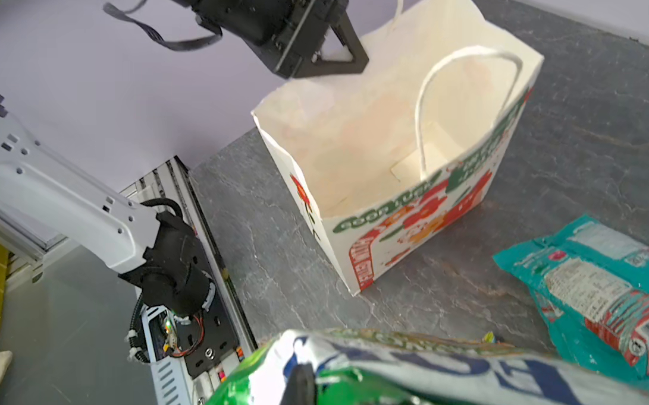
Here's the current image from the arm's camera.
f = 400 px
What's the range from the camera to the point at (188, 314) in inches? Digits only. Answer: 21.8
What is the depth value of the point at (25, 361) in inches? Digits only. Answer: 24.2
Work out how far the point at (277, 54) is from the camera's viewpoint. (in inches) Digits only. Answer: 10.7
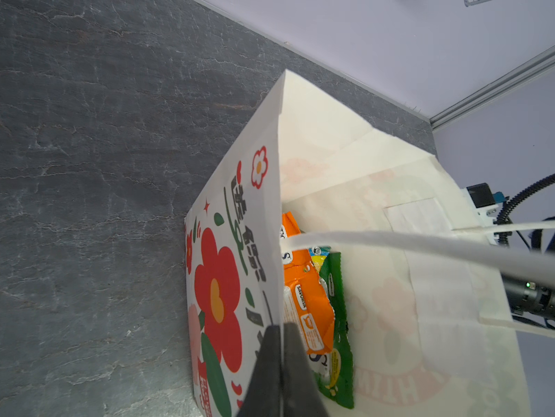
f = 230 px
What's the range from the camera to the point at (182, 247) in inches? Digits only. Answer: 12.3
What is the depth value of the point at (178, 318) in inches? Digits only. Answer: 11.5
Work out how far the point at (176, 226) is from the camera's viewpoint. (in inches) Digits only. Answer: 12.4
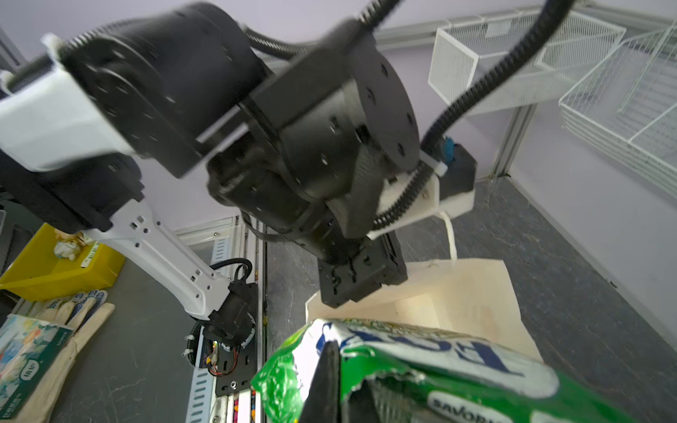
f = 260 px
What's the range from the camera to the point at (386, 134) in inches? Digits only. Answer: 4.9
What is the depth value of the point at (91, 325) in inches? Digits only. Answer: 21.8
Work out how far the point at (540, 229) is from the camera's viewpoint. (in inches) Digits only. Answer: 25.4
